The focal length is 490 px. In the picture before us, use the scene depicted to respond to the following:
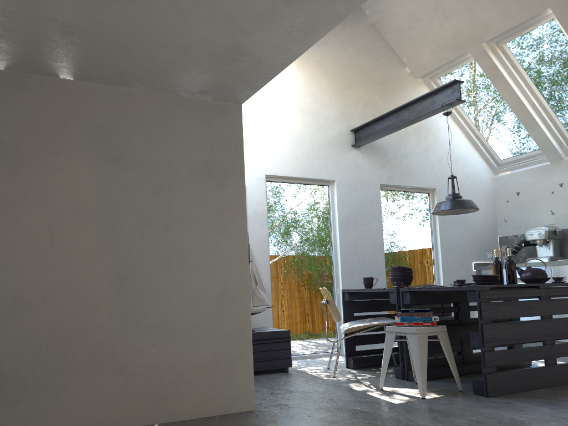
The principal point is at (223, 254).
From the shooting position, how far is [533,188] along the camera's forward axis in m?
6.59

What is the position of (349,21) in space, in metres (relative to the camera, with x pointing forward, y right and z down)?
(6.26, 1.65, -3.00)

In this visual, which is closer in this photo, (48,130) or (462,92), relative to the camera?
(48,130)

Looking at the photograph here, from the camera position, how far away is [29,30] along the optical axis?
2.40 meters

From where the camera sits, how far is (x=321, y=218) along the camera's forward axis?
5.93 m

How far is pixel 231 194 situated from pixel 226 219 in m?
0.18

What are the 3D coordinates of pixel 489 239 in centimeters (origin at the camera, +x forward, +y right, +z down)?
(698, 382, -22)

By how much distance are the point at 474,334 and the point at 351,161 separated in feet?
10.1

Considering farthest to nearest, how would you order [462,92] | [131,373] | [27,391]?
[462,92], [131,373], [27,391]

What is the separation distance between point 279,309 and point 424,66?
3.84 meters

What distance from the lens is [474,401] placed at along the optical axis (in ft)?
10.9

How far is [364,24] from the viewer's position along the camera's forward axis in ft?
20.9

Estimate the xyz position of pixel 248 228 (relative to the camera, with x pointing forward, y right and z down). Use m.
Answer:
(5.41, 0.28, -0.29)

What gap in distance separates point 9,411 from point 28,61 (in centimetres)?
195

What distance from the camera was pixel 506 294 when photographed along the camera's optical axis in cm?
361

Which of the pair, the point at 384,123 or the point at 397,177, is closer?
the point at 384,123

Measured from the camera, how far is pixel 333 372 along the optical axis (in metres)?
4.66

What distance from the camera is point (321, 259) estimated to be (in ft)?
19.3

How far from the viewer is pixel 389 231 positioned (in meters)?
6.33

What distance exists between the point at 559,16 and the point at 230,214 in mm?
4440

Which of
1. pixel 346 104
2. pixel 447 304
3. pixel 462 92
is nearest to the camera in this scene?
pixel 447 304

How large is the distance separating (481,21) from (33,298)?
5.74m

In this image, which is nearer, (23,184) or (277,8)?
(277,8)
